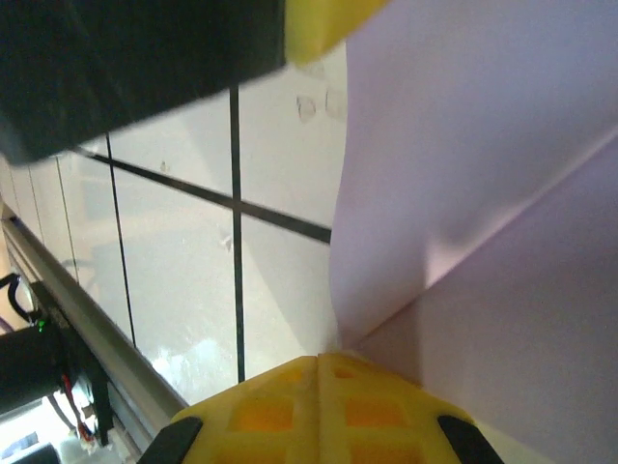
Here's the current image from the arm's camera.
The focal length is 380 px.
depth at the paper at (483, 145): 5.8 cm
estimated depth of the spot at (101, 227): 20.5 cm
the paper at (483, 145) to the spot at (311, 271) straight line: 4.8 cm
